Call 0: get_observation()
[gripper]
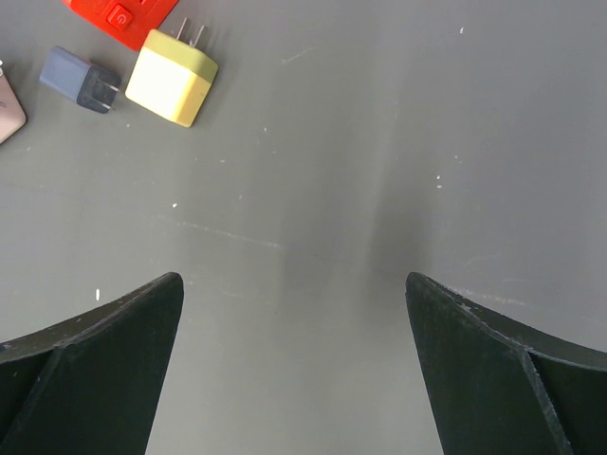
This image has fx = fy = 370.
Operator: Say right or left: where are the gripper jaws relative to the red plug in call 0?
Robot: Right.
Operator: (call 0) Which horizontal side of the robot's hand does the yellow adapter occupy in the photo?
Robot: Left.
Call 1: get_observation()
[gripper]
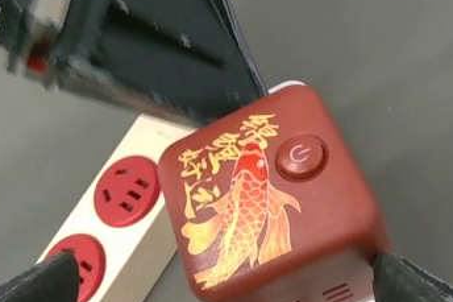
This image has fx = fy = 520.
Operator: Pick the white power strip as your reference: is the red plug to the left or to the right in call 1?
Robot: Right.
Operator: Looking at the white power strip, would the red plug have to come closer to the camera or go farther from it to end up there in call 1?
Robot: Farther.
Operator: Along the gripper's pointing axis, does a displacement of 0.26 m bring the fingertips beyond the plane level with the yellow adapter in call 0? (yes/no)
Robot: Yes.
